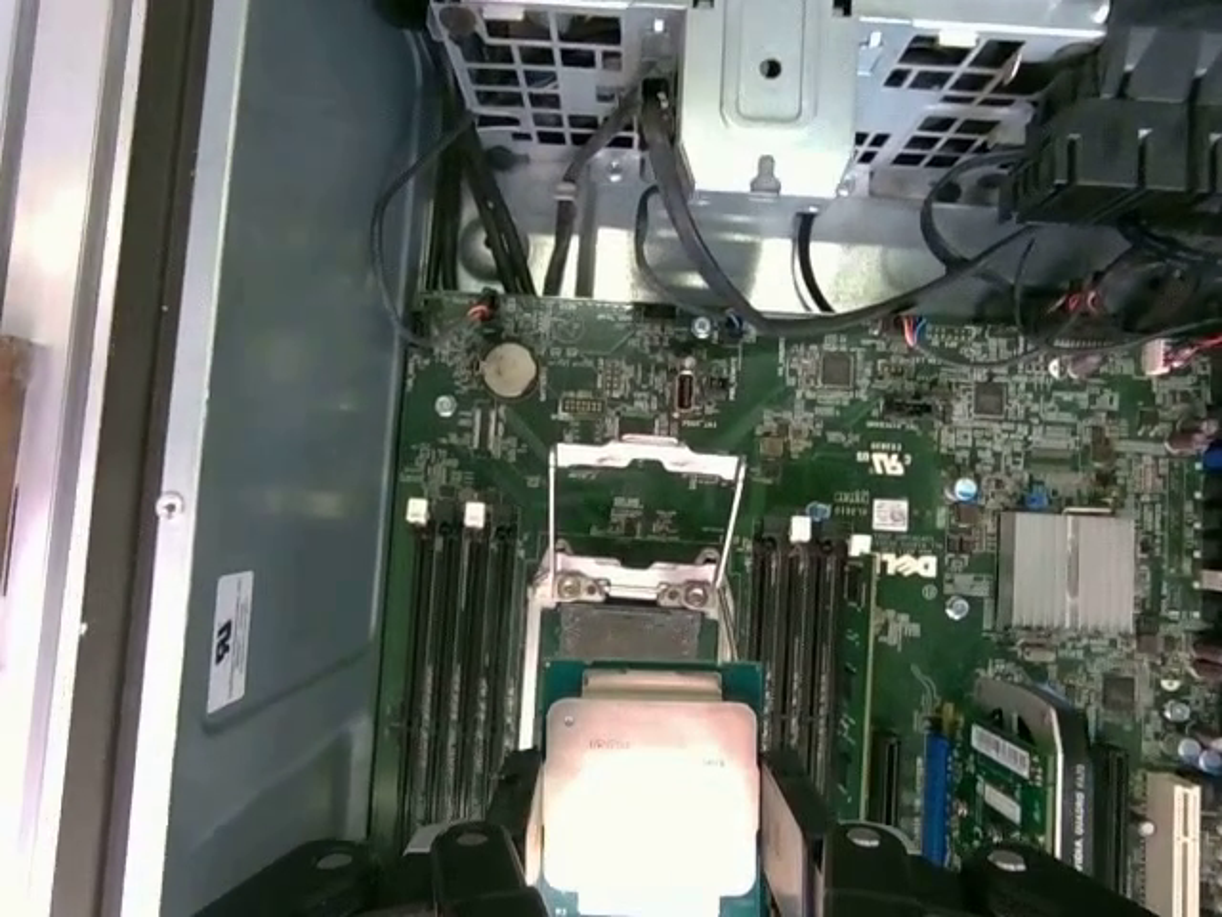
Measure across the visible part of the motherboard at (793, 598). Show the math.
Actual span ≈ 30.2 cm
Edge pixels: (388, 569), (1199, 629)
Span in pixels = √((1199 - 388)² + (629 - 569)²) = 813 px
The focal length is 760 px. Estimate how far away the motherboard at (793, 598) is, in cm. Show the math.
Distance = focal length · actual span / span in pixels = 760 · 30.2 / 813 = 28.2 cm
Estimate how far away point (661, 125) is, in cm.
22.2
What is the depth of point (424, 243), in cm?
30.4
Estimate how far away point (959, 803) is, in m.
0.253
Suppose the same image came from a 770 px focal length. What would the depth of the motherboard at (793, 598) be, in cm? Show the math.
Distance = focal length · actual span / span in pixels = 770 · 30.2 / 813 = 28.6 cm
